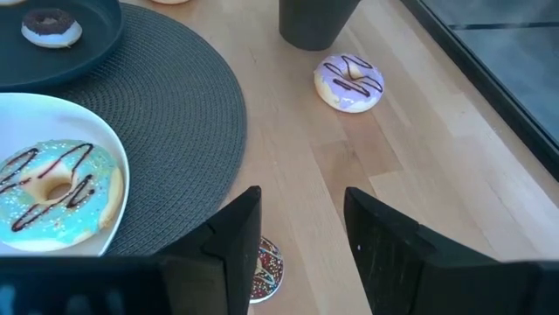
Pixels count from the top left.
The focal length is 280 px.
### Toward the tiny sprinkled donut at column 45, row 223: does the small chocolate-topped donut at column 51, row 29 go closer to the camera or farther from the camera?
closer

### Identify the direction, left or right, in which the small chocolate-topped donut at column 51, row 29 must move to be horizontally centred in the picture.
right

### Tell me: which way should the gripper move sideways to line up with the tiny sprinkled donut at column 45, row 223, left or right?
left

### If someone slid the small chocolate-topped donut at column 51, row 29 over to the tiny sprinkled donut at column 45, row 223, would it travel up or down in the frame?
down

